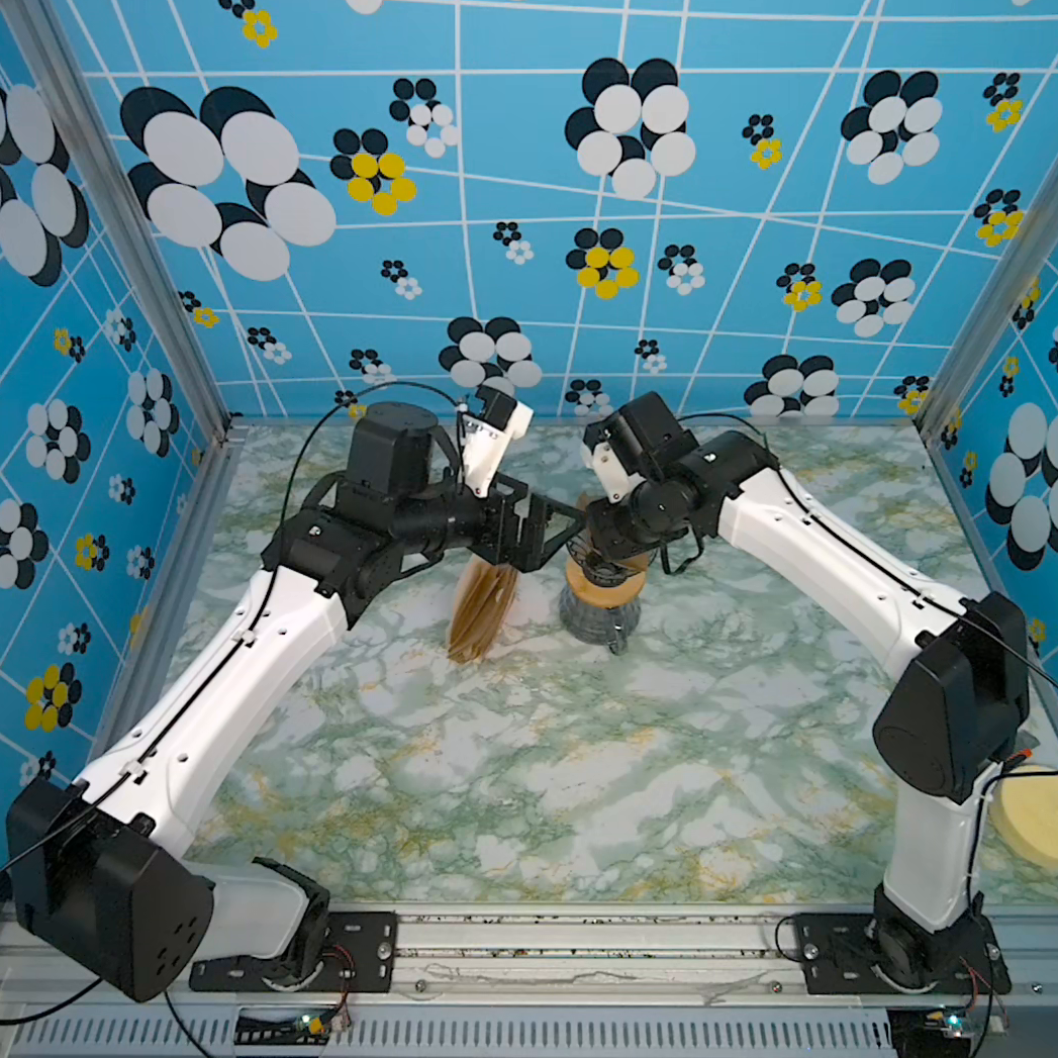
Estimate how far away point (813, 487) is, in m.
1.143
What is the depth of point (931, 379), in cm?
119.8
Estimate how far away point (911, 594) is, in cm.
51.2
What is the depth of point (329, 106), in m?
0.885
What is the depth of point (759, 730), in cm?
90.5
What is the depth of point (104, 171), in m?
0.906
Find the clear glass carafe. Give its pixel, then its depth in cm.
(612, 627), 90.1 cm
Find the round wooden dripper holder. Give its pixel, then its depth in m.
(605, 597), 0.901 m
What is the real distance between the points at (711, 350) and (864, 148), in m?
0.345
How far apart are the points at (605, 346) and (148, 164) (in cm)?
67.0
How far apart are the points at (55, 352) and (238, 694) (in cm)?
61.7
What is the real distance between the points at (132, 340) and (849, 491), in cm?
106.5
